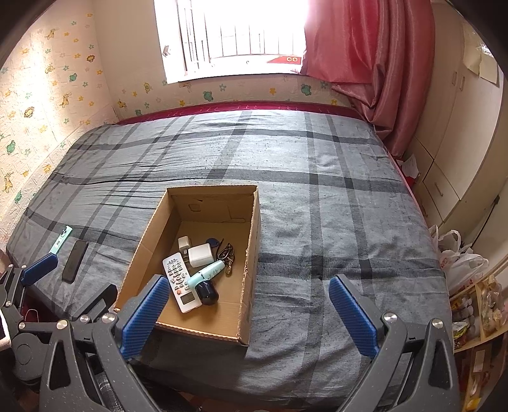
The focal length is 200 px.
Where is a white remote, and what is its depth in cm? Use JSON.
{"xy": [180, 287], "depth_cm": 36.2}
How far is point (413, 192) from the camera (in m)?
1.059
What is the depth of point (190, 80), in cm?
110.3
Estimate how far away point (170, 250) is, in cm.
43.8
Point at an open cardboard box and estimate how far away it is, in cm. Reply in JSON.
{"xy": [251, 241], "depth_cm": 32.3}
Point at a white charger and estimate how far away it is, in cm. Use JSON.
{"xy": [199, 255], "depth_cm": 39.7}
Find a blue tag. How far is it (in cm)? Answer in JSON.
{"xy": [212, 242], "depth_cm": 44.2}
